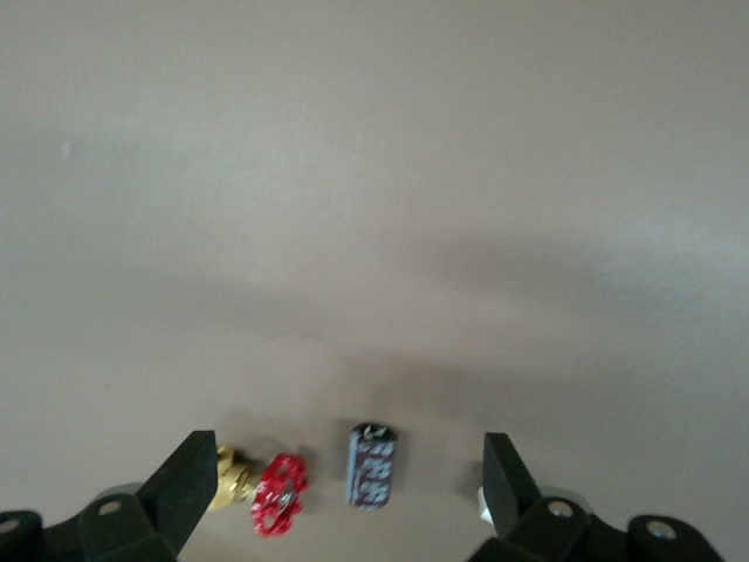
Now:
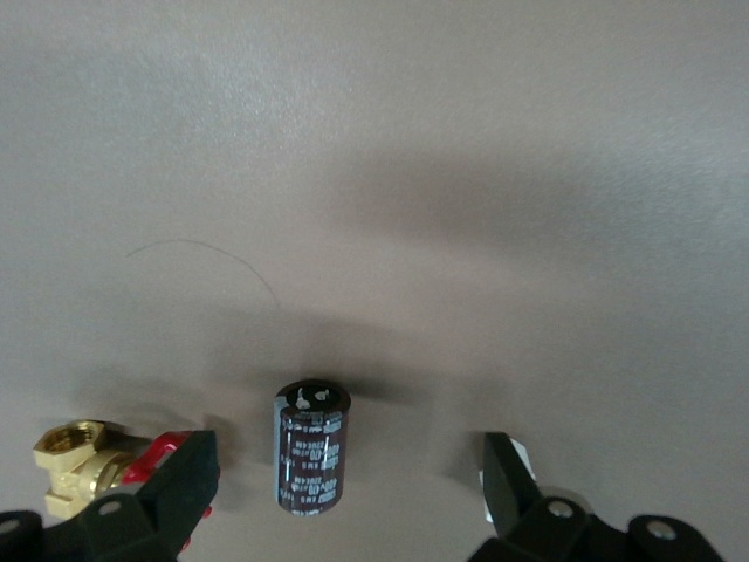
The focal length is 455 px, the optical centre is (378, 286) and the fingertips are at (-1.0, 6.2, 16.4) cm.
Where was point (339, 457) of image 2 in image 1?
[390, 471]
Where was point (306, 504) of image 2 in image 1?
[367, 502]
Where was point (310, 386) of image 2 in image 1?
[373, 425]
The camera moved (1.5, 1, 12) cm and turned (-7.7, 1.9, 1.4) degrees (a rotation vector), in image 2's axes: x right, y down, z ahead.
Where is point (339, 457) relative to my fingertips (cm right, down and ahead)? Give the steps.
Same point in image 1: (390, 471)
Lens distortion: small
Corrected for the turn = (390, 471) rotated by (7.7, -1.9, -1.4) degrees = (378, 403)
Disparity in y = 403 - 457 = -54 px
Pixels from centre = 403 - 286 = 117 px
Depth = (focal length · move down - pixels from centre · move ahead) / disparity = (455 · 1 - 117 · 12) / (-54) = (455 - 1404) / (-54) = -949 / (-54) = 17.6 cm
Right of the camera = (x - centre x) · depth / focal length = (339 - 378) · 17.6 / 455 = -1.5 cm
Down from the camera = (y - centre y) · depth / focal length = (457 - 286) · 17.6 / 455 = 6.6 cm
Offset = (right, down, depth) - fingertips = (-1.5, 6.6, 17.6) - (-1.0, 6.2, 16.4) = (-0.5, 0.4, 1.2) cm
Would closing now pinch that exact spot? maybe
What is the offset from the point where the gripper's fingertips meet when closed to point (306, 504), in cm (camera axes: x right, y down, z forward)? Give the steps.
Same point in image 1: (367, 502)
Lens distortion: small
Corrected for the turn = (367, 502) rotated by (7.7, -1.9, -1.4) degrees = (357, 432)
Disparity in y = 432 - 504 = -72 px
Pixels from centre = 432 - 286 = 146 px
Depth = (focal length · move down - pixels from centre · move ahead) / disparity = (455 · 1 - 146 · 12) / (-72) = (455 - 1752) / (-72) = -1297 / (-72) = 18.0 cm
Right of the camera = (x - centre x) · depth / focal length = (306 - 378) · 18.0 / 455 = -2.8 cm
Down from the camera = (y - centre y) · depth / focal length = (504 - 286) · 18.0 / 455 = 8.6 cm
Offset = (right, down, depth) - fingertips = (-2.8, 8.6, 18.0) - (-1.0, 6.2, 16.4) = (-1.8, 2.4, 1.6) cm
Would closing now pinch that exact spot? no
